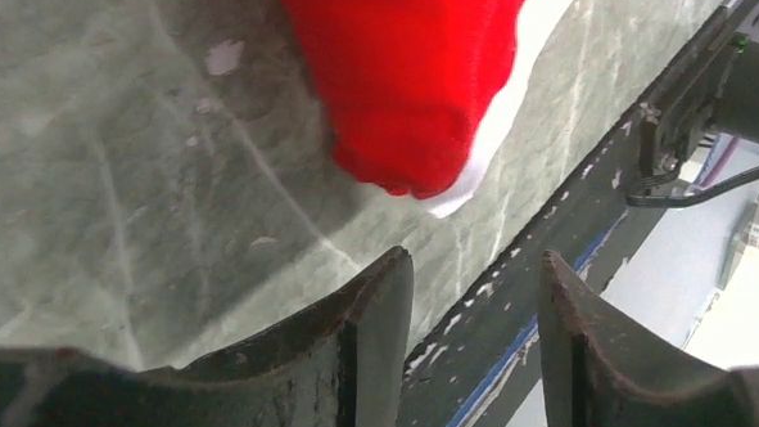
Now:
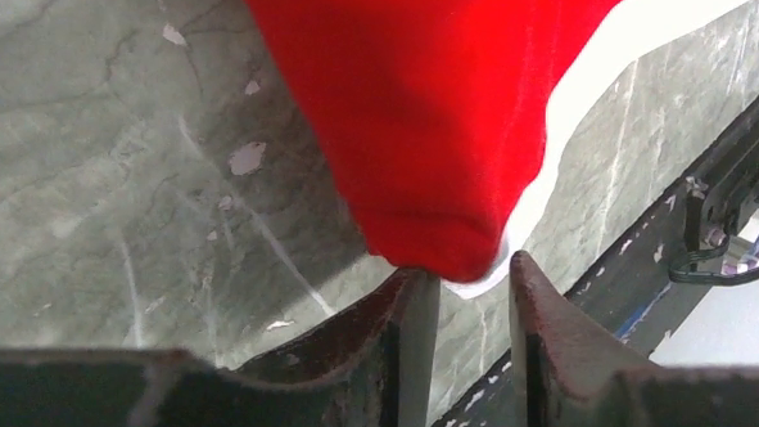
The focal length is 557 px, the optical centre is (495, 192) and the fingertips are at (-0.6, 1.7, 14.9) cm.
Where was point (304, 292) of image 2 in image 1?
[286, 206]
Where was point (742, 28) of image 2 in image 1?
out of view
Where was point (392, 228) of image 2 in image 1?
[369, 131]
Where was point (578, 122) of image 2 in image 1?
[546, 39]
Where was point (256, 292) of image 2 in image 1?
[239, 204]
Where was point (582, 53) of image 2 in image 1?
out of view
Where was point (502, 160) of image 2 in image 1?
[478, 63]
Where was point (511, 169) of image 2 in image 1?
[484, 74]
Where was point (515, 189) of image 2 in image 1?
[486, 95]
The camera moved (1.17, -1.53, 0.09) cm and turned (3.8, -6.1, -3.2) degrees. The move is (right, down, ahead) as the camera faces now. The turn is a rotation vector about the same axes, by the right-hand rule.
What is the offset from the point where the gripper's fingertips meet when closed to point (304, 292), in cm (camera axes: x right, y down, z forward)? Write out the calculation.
Same point in image 1: (286, 206)
Lens distortion: small
With the camera's turn undone = (286, 206) rotated by (-3.8, 6.1, 3.2) degrees = (349, 232)
Parallax in y = 232 - 292 = -60 px
Pixels from centre = 232 - 192 = 40 px
Depth = (focal length · move down - pixels from centre · move ahead) / parallax = (557 · (-1.53) - 40 · 0.09) / (-60) = (-852.21 - 3.6) / (-60) = -855.81 / (-60) = 14.3 cm
Right of the camera = (x - centre x) · depth / focal length = (304 - 495) · 14.3 / 557 = -4.9 cm
Down from the camera = (y - centre y) · depth / focal length = (292 - 192) · 14.3 / 557 = 2.6 cm
From the fingertips = (right, down, depth) - fingertips = (-4.9, 2.6, 14.3) - (-0.6, 1.7, 14.9) = (-4.3, 0.9, -0.6) cm
Would the fingertips close on that exact spot? maybe
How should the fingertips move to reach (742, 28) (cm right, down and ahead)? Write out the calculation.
Same point in image 1: out of view, so can't triangulate
Depth by eye ≈ 27.7 cm
Right of the camera = (x - centre x) · depth / focal length = (742 - 495) · 27.7 / 557 = 12.3 cm
Down from the camera = (y - centre y) · depth / focal length = (28 - 192) · 27.7 / 557 = -8.2 cm
From the fingertips = (right, down, depth) - fingertips = (12.3, -8.2, 27.7) - (-0.6, 1.7, 14.9) = (12.9, -9.9, 12.8) cm
Would the fingertips close on that exact spot? no
